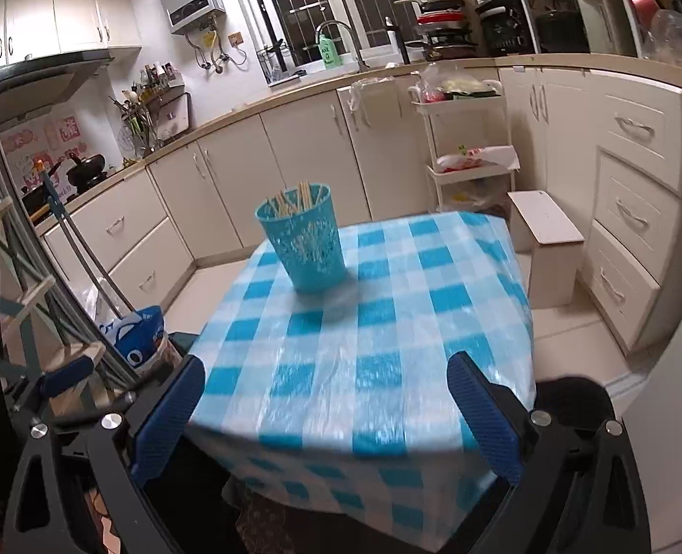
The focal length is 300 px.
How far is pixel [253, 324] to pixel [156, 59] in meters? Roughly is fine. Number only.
2.1
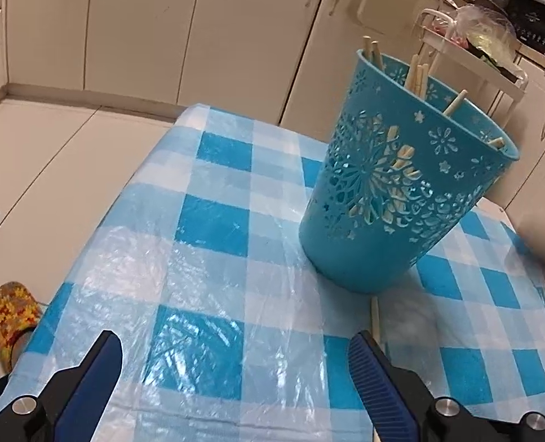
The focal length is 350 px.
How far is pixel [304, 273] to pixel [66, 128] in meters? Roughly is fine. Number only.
1.1
